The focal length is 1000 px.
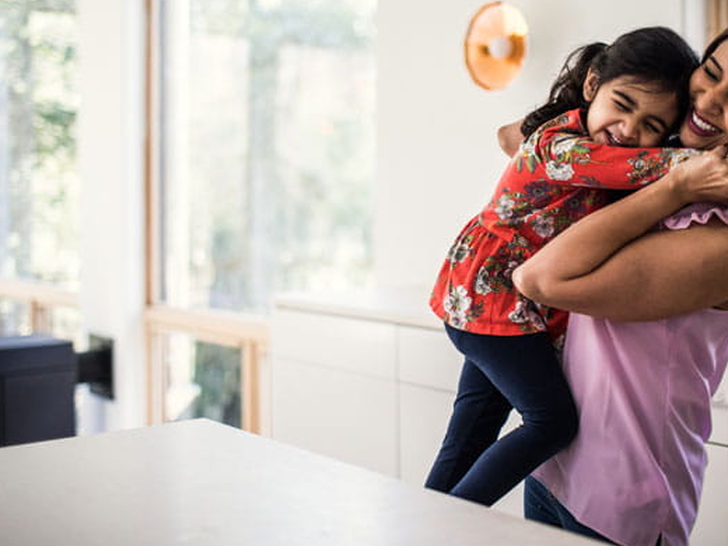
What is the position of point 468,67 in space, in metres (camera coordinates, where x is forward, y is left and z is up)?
(2.71, -0.29, 0.56)

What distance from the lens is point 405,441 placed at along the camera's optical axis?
238 centimetres

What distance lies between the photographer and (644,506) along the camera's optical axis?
4.09ft

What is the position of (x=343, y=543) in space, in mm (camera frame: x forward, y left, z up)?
(832, 17, -225)

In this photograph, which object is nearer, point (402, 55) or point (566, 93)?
point (566, 93)

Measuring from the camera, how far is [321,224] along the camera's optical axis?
381 cm

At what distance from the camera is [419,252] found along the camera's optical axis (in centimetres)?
311

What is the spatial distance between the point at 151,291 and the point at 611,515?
11.8ft

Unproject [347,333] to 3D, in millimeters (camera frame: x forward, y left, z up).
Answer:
(2532, 40, -154)

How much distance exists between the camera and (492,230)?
1.55 meters

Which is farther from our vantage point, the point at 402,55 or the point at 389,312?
the point at 402,55

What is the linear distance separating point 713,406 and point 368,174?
82.4 inches

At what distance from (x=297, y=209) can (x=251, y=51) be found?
25.8 inches

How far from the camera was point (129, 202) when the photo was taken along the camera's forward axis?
14.9 ft

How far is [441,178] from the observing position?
3011mm

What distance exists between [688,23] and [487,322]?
4.00 ft

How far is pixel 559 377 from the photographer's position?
1.39m

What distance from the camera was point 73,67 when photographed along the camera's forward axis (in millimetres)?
5178

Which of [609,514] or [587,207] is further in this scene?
[587,207]

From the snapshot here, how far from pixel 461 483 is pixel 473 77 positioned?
59.3 inches

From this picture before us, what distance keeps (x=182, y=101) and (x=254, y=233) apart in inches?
31.4

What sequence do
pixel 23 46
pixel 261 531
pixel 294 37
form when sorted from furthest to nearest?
pixel 23 46 → pixel 294 37 → pixel 261 531

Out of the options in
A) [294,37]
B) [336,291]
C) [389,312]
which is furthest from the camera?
[294,37]
